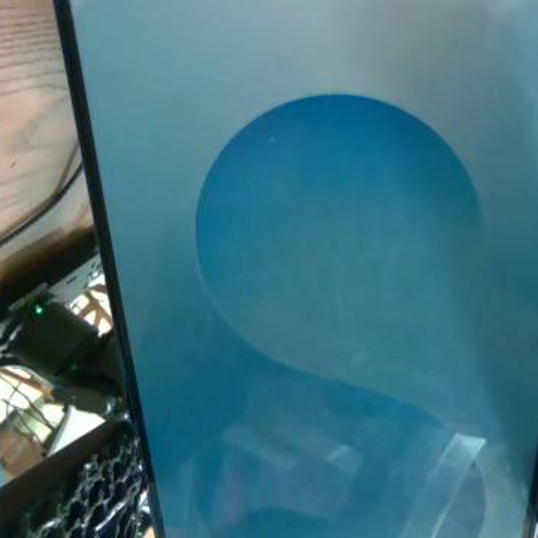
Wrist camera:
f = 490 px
Input: Looking through the wrist camera, do I go up or down to face the slim black-framed teal-screen phone @ (339, 269) head-on? Answer in a sentence.
Output: To point straight at the slim black-framed teal-screen phone @ (339, 269), the robot's hand shifts in its camera picture up.
